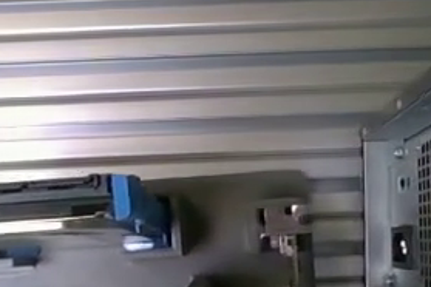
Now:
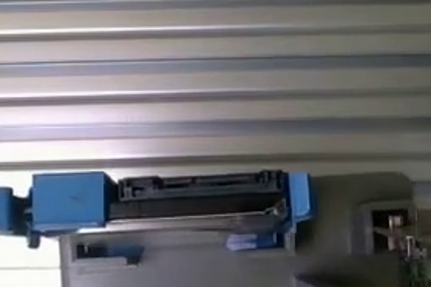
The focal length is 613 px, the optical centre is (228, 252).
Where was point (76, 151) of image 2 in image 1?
out of view
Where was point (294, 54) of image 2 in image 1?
[190, 54]
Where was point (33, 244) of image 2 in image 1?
out of view
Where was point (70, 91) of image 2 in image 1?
out of view
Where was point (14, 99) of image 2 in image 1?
out of view
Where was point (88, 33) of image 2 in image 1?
out of view
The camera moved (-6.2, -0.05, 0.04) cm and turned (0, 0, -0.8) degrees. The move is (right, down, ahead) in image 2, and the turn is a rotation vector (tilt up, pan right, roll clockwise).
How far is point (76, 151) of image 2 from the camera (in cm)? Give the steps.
Same point in image 1: out of view, so can't triangulate
Estimated depth ≈ 37.8 cm
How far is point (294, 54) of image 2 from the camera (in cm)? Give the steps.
Same point in image 1: (190, 54)
Lens distortion: small
Without the rotation = (190, 54) rotated by (0, 0, 0.8) degrees = (193, 53)
Parallax in x = 193 - 294 = -101 px
Pixels from centre = 193 - 228 = -35 px
Depth = (focal length × move right - pixels from centre × move ahead) / parallax = (613 × (-6.2) - (-35) × 0.04) / (-101) = (-3800.6 - (-1.4)) / (-101) = -3799.2 / (-101) = 37.6 cm
